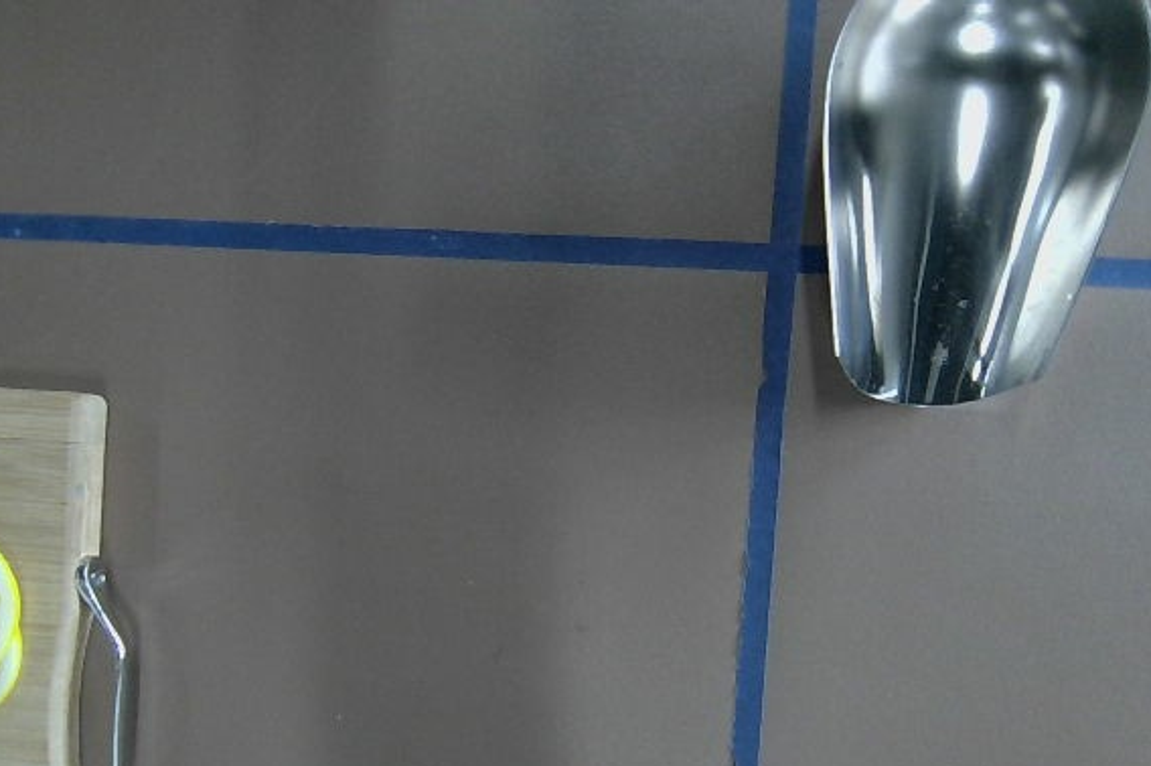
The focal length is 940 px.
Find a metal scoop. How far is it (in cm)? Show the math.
Pixel: (975, 183)
Endpoints: (825, 202), (1113, 202)
Size in pixels = 1113 − 825 = 288 px
True size ≈ 8.8 cm
Depth = focal length × true size / size in pixels = 940 × 8.8 / 288 = 28.7 cm
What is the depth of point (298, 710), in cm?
35.6
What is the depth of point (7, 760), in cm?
34.9
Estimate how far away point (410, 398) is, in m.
0.35
